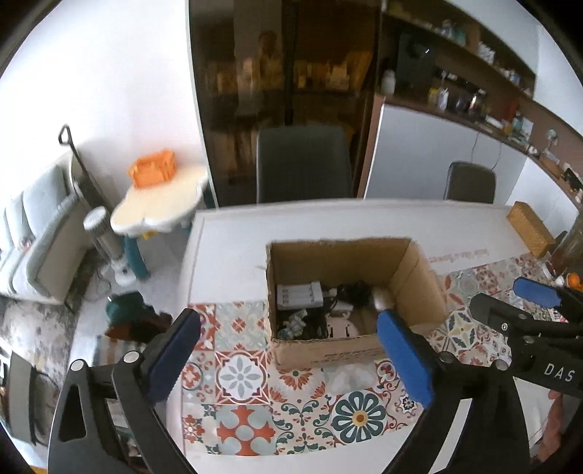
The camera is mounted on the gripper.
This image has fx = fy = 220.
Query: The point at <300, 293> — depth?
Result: Approx. 37cm
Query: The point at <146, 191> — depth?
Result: Approx. 115cm
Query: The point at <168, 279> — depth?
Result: Approx. 130cm
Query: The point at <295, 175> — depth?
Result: Approx. 85cm
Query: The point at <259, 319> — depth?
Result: Approx. 40cm
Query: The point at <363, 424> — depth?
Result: Approx. 26cm
